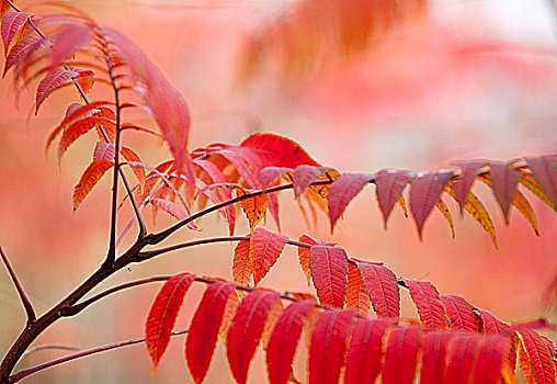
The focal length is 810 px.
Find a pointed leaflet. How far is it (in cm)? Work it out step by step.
Pixel: (165, 315)
Edge pixels: (152, 371), (180, 273)
Span in the image = √((180 − 152)² + (371 − 273)²) = 102 px
Actual span ≈ 8.0 cm
Distance from the camera = focal length × actual span / span in the image = 810 × 8.0 / 102 = 63.5 cm
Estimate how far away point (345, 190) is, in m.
0.62
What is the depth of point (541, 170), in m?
0.57
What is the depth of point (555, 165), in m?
0.58
